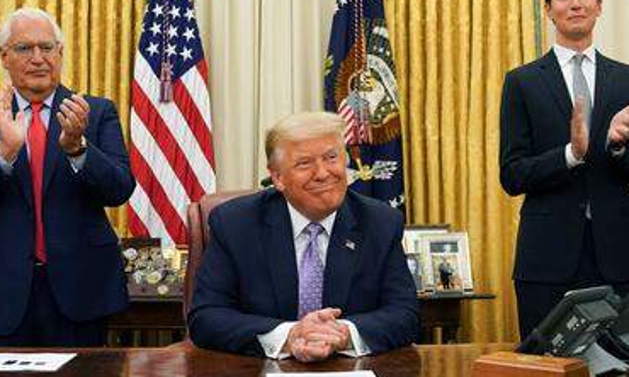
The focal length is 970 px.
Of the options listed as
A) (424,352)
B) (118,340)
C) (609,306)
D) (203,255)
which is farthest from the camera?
(118,340)

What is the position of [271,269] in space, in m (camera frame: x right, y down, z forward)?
(-0.11, 0.20, 2.41)

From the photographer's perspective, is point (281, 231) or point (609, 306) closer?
point (609, 306)

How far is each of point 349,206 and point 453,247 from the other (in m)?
2.06

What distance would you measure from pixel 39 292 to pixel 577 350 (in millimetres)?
1841

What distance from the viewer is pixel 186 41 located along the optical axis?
16.2ft

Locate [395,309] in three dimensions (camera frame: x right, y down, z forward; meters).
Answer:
(0.19, 0.29, 2.35)

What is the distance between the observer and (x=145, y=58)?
4.91m

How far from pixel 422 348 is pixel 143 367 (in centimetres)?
64

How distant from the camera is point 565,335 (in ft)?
5.63

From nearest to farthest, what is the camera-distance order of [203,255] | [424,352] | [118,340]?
[424,352] → [203,255] → [118,340]

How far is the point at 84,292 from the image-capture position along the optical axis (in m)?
3.03

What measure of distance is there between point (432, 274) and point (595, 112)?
4.32 feet

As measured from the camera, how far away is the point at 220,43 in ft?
17.1

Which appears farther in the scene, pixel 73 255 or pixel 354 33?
pixel 354 33

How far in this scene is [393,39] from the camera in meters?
5.17

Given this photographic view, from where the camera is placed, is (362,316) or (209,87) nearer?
(362,316)

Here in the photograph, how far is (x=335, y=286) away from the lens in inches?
94.2

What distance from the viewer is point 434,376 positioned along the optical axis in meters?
1.83

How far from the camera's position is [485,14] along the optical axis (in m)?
5.18

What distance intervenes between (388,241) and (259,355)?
0.52 metres

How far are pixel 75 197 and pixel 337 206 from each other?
1.02m

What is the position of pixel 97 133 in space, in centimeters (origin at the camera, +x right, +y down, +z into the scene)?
(-71, -18, 319)
